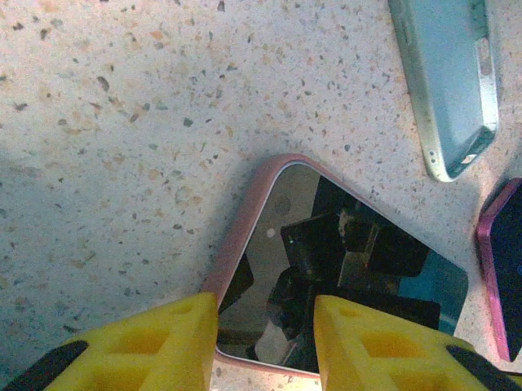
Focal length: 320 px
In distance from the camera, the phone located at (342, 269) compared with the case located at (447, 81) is closer.
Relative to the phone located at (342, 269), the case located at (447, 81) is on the right in the image.
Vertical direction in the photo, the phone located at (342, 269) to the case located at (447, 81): up.
